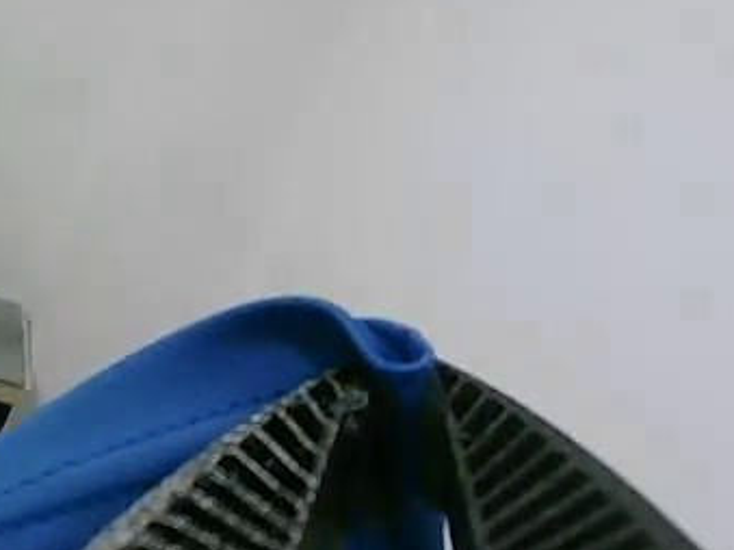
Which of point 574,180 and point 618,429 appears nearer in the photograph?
point 618,429

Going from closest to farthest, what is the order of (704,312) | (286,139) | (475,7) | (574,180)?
(704,312), (574,180), (475,7), (286,139)

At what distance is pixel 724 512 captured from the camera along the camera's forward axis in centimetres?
55.1

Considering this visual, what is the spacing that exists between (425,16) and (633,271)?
481 millimetres

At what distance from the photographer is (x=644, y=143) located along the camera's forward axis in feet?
2.329

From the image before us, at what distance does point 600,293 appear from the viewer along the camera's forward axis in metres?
0.695

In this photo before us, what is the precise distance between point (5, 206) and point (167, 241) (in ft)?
1.036

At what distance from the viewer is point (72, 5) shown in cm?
147.2

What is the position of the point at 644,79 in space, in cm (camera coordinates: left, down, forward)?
(-21.3, -15.1, 73.5)

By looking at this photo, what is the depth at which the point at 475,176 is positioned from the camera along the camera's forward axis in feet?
2.865

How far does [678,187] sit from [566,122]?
154 mm

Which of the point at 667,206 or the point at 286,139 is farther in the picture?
the point at 286,139

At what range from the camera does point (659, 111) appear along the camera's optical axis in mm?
708

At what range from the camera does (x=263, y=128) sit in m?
1.257

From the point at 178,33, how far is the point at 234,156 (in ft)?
1.018

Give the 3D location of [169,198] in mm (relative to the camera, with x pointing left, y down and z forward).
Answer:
(269, -107, 1376)

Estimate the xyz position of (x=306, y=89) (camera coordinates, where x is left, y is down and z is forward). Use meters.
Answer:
(0.075, -0.227, 1.205)

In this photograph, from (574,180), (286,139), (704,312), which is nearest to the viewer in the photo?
(704,312)

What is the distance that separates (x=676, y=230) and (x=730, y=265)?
58 mm

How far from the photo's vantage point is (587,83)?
2.590ft

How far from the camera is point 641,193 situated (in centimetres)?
69.5

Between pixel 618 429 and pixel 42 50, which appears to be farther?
pixel 42 50

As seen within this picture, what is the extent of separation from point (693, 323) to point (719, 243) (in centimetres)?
5.5
